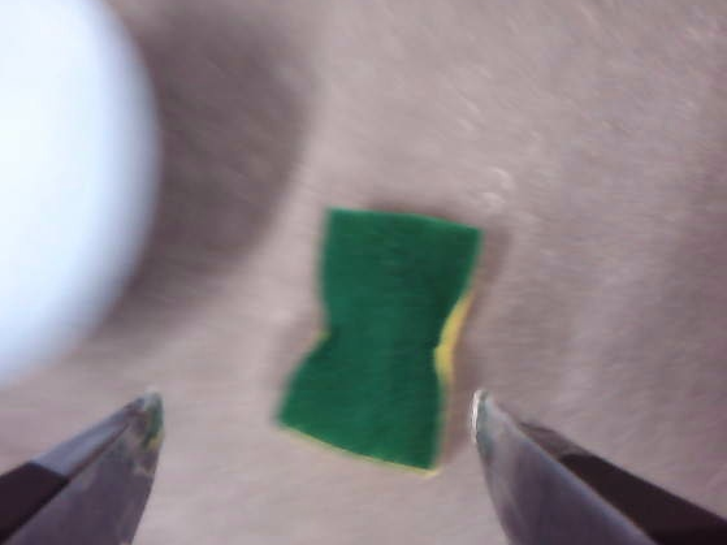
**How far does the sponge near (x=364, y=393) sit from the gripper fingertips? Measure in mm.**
I'd put it at 111 mm.

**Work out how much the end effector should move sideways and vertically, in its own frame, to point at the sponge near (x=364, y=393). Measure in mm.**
Move the gripper 17 mm to the right and 49 mm down.

